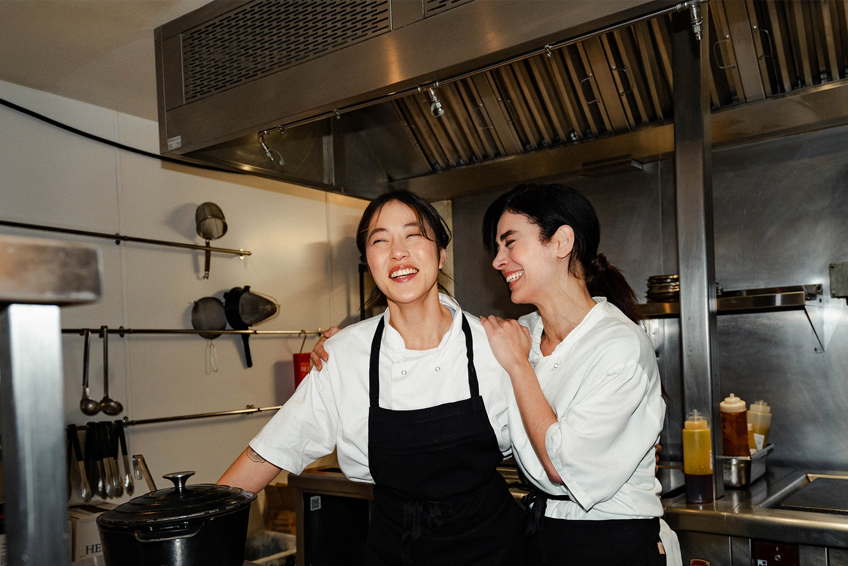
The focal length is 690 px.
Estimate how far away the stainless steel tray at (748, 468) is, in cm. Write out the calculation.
Endpoints: (715, 461), (774, 448)
True size ≈ 21.3 cm
Size in pixels = √((774 - 715)² + (461 - 448)²) = 60 px
Distance = focal length · true size / size in pixels = 690 · 21.3 / 60 = 244.9 cm
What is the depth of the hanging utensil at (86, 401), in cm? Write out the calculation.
Endpoints: (84, 331), (95, 414)
True size ≈ 37.8 cm
Size in pixels = √((95 - 84)² + (414 - 331)²) = 84 px
Distance = focal length · true size / size in pixels = 690 · 37.8 / 84 = 310.5 cm
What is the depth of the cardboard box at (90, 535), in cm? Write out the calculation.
Endpoints: (85, 504), (85, 558)
True size ≈ 22.2 cm
Size in pixels = 558 - 504 = 54 px
Distance = focal length · true size / size in pixels = 690 · 22.2 / 54 = 283.7 cm
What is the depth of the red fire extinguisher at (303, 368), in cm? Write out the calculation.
Endpoints: (294, 353), (295, 389)
True size ≈ 20.6 cm
Size in pixels = √((295 - 294)² + (389 - 353)²) = 36 px
Distance = focal length · true size / size in pixels = 690 · 20.6 / 36 = 394.8 cm
